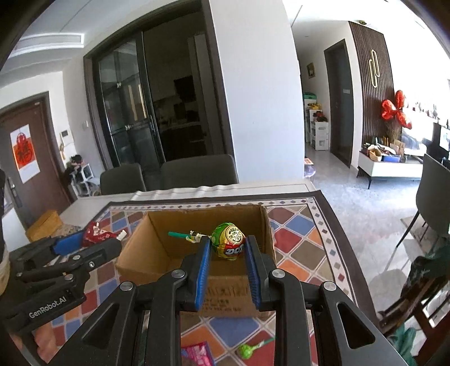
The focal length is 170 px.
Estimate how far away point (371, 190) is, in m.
1.65
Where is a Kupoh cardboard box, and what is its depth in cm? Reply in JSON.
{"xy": [150, 253], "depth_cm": 31.1}
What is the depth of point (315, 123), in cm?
287.5
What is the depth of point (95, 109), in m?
1.37
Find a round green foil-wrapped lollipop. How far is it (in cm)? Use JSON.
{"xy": [227, 238], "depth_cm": 11.2}
